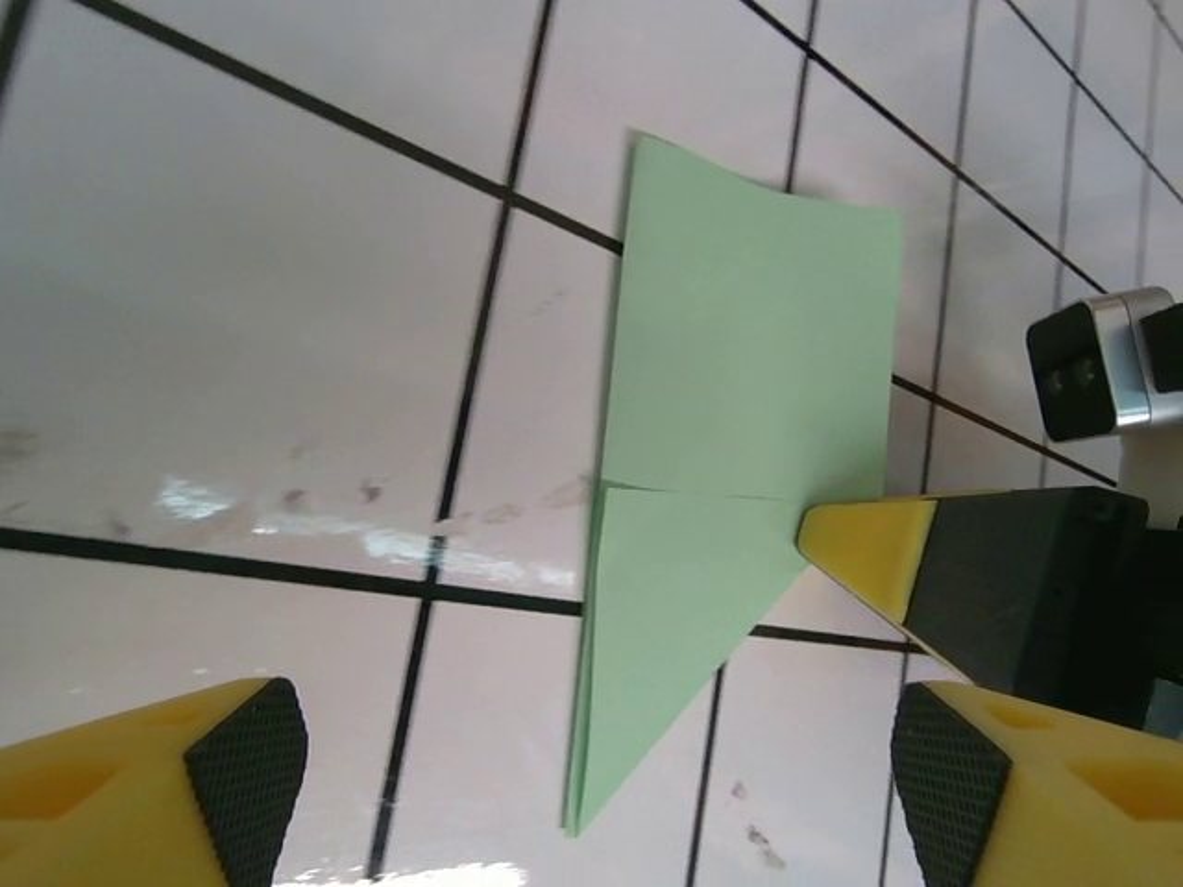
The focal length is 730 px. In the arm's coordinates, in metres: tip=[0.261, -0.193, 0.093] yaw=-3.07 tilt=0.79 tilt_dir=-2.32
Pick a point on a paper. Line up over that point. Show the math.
Paper: pixel (749, 387)
Spot straight below the gripper: (368, 613)
Offset right in the image ≈ 0.123 m
Offset up in the image ≈ 0.059 m
Image right, in the arm's axes = (cos(yaw), sin(yaw)) = (cos(-3.07), sin(-3.07)) = (-0.997, -0.072)
Image up, in the arm's axes = (-sin(yaw), cos(yaw)) = (0.072, -0.997)
Move = offset right × image right + offset up × image up = 0.123 × (-0.997, -0.072) + 0.059 × (0.072, -0.997) = (-0.118, -0.068) m
Goal = tip + move = (0.261, -0.193) + (-0.118, -0.068) = (0.143, -0.261) m
Length of the move = √((-0.118)² + (-0.068)²) = 0.136 m
Lined up before the move (within 0.02 m)? 0.136 ≥ 0.02, so no
